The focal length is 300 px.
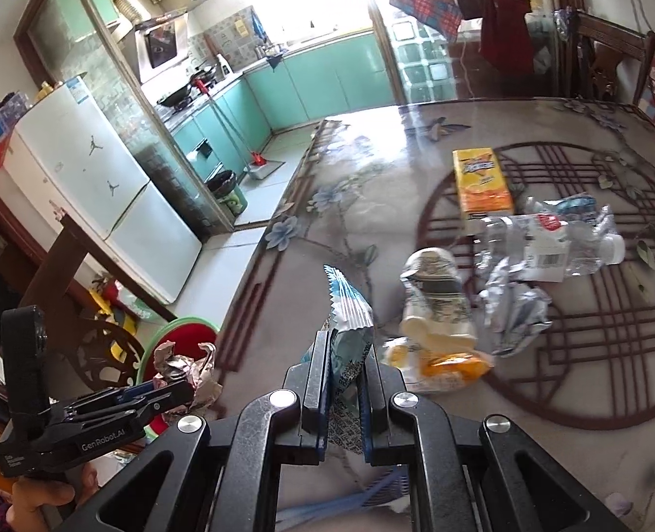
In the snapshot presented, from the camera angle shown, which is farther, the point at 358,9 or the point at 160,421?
the point at 358,9

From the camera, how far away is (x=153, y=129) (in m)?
1.373

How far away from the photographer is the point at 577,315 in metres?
0.210

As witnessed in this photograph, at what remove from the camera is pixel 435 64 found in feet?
2.917

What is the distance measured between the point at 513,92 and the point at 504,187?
91.3 centimetres

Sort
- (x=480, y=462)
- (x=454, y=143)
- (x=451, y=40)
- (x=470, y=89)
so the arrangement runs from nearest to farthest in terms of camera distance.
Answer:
(x=480, y=462) → (x=454, y=143) → (x=451, y=40) → (x=470, y=89)

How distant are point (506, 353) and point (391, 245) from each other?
18.8 cm

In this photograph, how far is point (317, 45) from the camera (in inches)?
78.61

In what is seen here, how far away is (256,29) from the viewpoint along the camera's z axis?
90.79 inches

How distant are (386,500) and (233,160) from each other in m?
2.393

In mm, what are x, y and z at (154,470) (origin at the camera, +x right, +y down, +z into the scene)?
(-43, 50, 51)

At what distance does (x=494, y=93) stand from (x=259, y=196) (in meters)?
1.646

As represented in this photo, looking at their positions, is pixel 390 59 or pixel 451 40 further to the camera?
pixel 390 59

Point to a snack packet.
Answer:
[348, 324]

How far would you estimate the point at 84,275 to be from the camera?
1505 mm

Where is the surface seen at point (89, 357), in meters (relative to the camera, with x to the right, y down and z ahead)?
(-0.498, 0.189, 0.458)

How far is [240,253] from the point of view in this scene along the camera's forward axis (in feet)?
5.668

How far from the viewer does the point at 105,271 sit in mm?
1519
